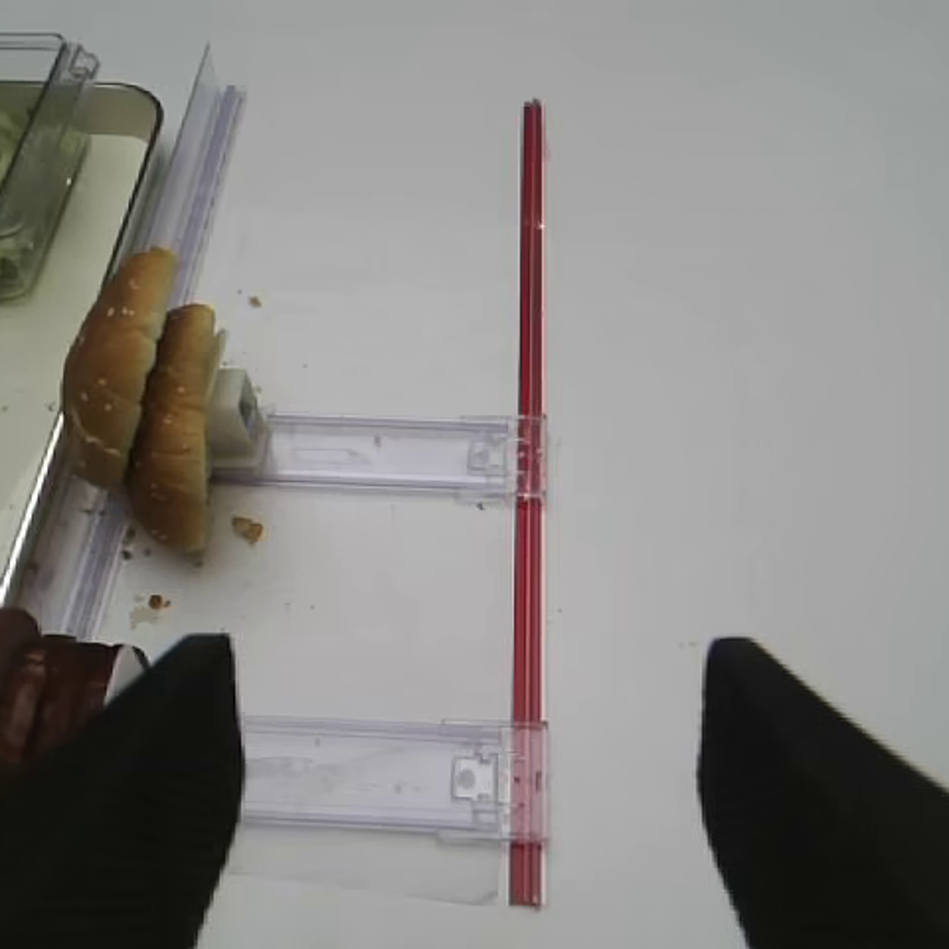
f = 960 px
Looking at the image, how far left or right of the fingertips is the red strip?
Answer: Right: 2.3 cm.
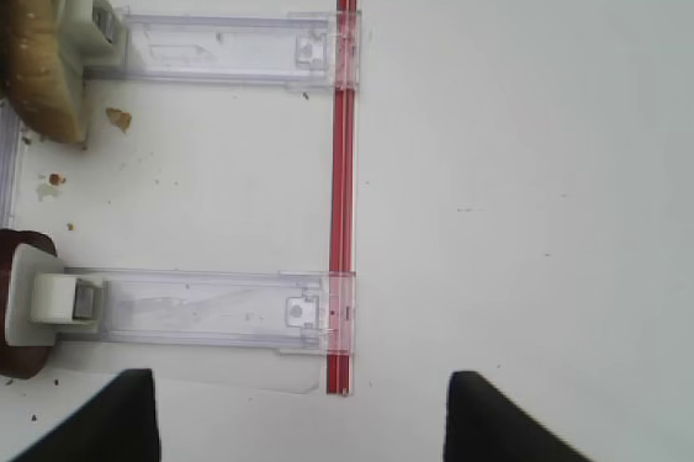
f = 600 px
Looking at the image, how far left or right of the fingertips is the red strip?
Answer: Right: 1.8 cm.
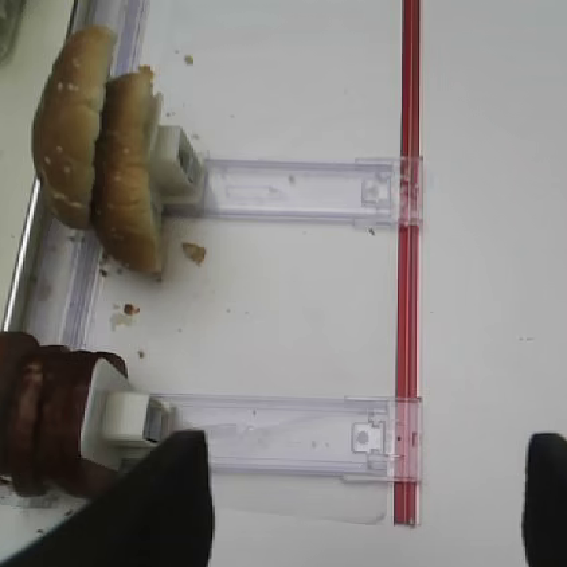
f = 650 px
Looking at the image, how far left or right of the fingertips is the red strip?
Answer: Right: 1.8 cm.
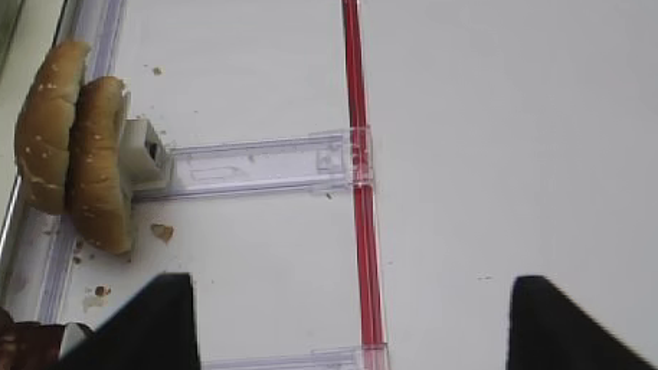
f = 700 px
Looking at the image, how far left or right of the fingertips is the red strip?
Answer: Right: 0.8 cm.
